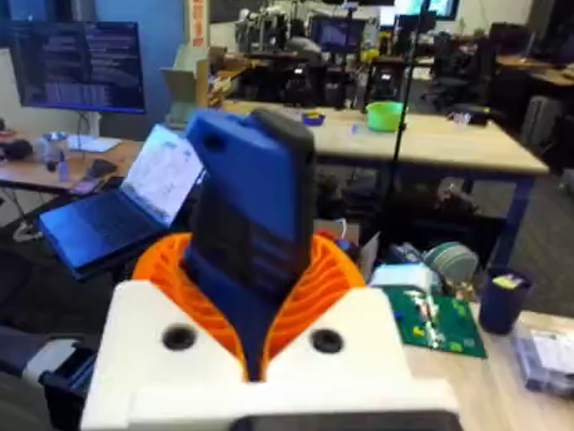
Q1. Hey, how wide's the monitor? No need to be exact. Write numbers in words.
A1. thirty-seven centimetres

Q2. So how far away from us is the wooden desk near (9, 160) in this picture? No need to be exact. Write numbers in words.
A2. one hundred ninety centimetres

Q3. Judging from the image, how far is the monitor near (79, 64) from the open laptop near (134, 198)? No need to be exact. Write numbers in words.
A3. one hundred centimetres

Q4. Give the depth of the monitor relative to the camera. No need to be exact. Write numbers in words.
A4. one hundred ninety-six centimetres

